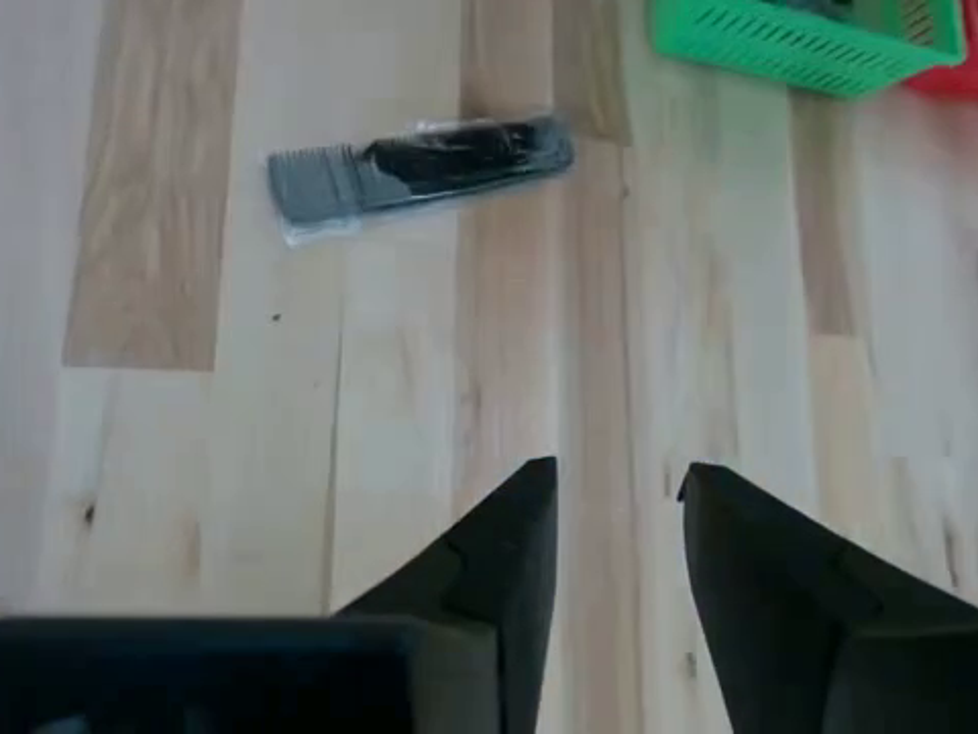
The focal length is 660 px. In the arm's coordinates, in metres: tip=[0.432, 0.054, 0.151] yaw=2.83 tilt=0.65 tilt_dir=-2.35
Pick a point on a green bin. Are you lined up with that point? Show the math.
Green bin: pixel (846, 58)
Spot straight below the gripper: (451, 499)
Offset right in the picture: about 0.174 m
Offset up in the picture: about 0.210 m
Picture right, in the arm's axes = (cos(yaw), sin(yaw)) = (cos(2.83), sin(2.83)) = (-0.952, 0.307)
Picture up, in the arm's axes = (-sin(yaw), cos(yaw)) = (-0.307, -0.952)
Move = offset right * picture right + offset up * picture up = 0.174 * (-0.952, 0.307) + 0.210 * (-0.307, -0.952) = (-0.230, -0.147) m
Goal = tip + move = (0.432, 0.054) + (-0.230, -0.147) = (0.202, -0.093) m
Distance to move = sqrt((-0.230)^2 + (-0.147)^2) = 0.273 m
Lined up (within 0.02 m)? 0.273 >= 0.02, so no
